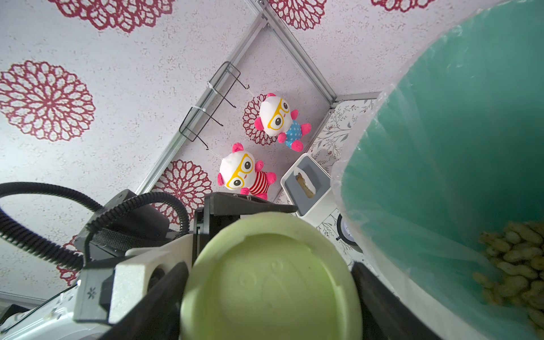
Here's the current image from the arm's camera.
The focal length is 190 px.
Operator: How far does the arm still need to advance before the fingertips are even with the teal bin at pixel 439,170?
Robot: Around 127 millimetres to go.
Operator: What's the horizontal offset of the teal bin at pixel 439,170 from the tool tip in this view?
Robot: From here, 188 millimetres to the right.
